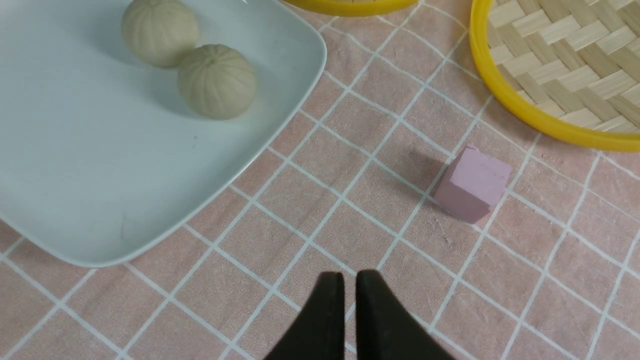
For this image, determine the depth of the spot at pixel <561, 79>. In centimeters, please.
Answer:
37.7 centimeters
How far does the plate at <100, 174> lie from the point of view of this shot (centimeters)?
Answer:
30.2 centimeters
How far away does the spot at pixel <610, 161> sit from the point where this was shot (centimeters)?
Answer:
36.5 centimeters
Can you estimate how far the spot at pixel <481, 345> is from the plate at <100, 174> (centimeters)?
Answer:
27.3 centimeters
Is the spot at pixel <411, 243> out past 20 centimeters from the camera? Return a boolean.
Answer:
true
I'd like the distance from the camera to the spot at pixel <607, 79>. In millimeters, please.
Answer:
372 millimeters
